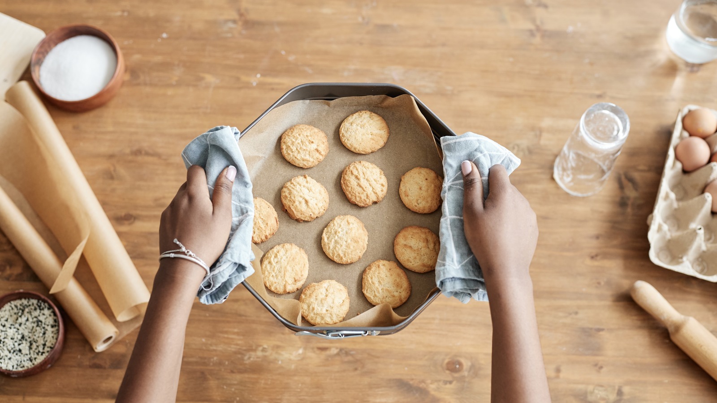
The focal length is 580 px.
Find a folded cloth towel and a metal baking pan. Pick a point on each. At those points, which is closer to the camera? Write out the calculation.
Folded cloth towel: pixel (242, 209), depth ≈ 56.8 cm
Metal baking pan: pixel (330, 95), depth ≈ 64.3 cm
Compare the depths: 56.8 < 64.3
Closer: folded cloth towel
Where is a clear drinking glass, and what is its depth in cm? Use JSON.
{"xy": [591, 150], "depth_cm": 76.3}
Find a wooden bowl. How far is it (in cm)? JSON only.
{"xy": [66, 36], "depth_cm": 80.6}
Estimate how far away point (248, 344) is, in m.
0.723
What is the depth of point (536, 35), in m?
0.839
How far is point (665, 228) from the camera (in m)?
0.726
